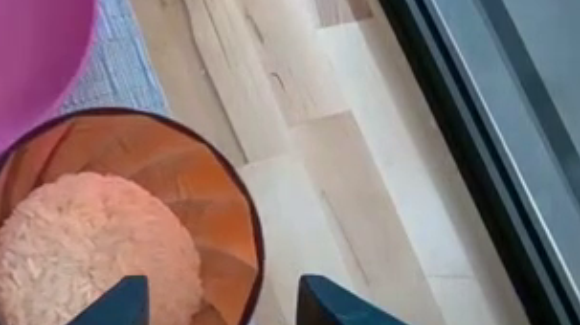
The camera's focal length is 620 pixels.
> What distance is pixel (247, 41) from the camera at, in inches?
14.6 in
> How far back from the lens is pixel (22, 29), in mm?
305 mm
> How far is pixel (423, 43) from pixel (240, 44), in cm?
11.5 cm
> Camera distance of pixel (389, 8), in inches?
16.5 in
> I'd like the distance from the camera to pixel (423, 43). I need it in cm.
40.5 cm
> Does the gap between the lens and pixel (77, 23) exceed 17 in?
nope
